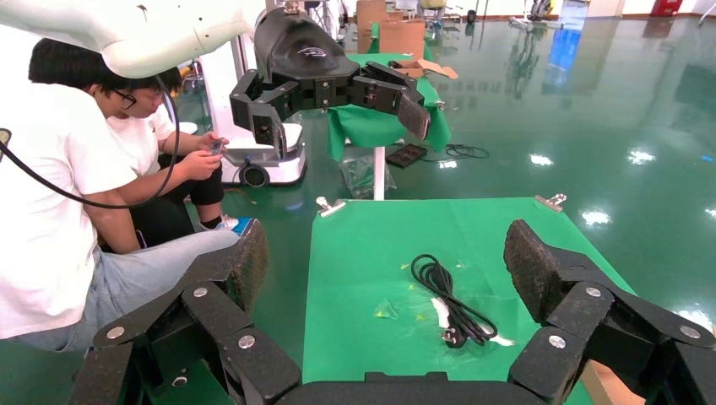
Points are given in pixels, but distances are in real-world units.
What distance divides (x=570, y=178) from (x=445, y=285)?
214.4 centimetres

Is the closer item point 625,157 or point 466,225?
point 466,225

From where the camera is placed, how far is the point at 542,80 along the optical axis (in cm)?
396.5

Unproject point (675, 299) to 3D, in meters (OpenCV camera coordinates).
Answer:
(1.333, 0.392, 1.545)

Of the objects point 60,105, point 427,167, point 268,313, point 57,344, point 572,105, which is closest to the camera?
point 60,105

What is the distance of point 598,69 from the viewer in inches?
165.27

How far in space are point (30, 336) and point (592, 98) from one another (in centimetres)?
433.0

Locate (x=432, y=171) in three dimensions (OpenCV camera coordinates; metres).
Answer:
(0.495, -0.240, 2.528)

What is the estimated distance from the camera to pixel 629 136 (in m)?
2.952

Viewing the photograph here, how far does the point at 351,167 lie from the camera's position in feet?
8.663

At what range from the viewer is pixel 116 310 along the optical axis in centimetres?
90.0

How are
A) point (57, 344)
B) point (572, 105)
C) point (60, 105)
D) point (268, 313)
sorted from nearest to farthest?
point (60, 105)
point (57, 344)
point (268, 313)
point (572, 105)

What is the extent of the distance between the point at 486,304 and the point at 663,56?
5.677 m

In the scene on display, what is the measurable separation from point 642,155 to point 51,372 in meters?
3.611

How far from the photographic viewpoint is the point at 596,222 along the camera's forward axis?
2009 mm

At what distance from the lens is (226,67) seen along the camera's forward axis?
2.084 m

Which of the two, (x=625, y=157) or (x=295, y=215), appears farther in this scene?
(x=625, y=157)

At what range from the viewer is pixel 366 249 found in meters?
0.789

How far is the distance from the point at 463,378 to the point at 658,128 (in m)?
3.596

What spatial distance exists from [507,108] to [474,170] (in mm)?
1297

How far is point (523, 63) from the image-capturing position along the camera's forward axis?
14.444 feet

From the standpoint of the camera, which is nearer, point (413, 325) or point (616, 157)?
point (413, 325)

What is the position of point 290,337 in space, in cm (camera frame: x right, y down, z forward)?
(-28.9, 53.9, 150.7)
